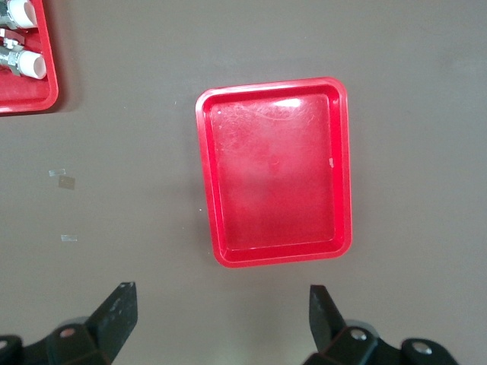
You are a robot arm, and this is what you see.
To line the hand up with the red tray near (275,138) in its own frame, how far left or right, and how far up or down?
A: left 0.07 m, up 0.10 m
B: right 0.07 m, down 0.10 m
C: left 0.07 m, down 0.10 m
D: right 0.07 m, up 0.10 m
D

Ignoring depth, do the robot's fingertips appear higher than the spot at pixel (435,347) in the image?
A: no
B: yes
B

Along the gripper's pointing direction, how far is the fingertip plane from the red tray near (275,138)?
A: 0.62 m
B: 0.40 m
B

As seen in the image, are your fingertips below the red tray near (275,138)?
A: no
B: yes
B

